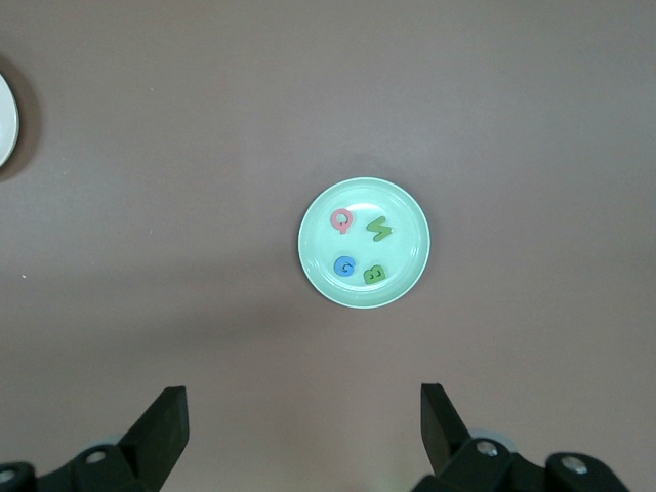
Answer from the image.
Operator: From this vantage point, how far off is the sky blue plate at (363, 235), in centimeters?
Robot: about 61.2 centimeters
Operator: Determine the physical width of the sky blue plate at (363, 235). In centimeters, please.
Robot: about 19.7 centimeters
